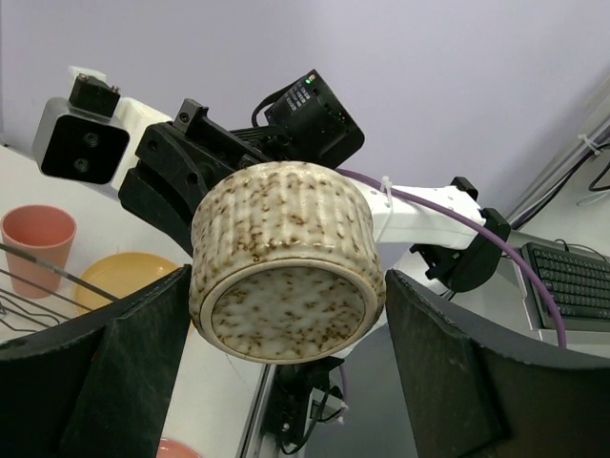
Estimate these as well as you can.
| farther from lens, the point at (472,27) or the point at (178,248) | the point at (178,248) |
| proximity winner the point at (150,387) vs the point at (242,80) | the point at (150,387) |
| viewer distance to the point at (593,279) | 26.3 in |
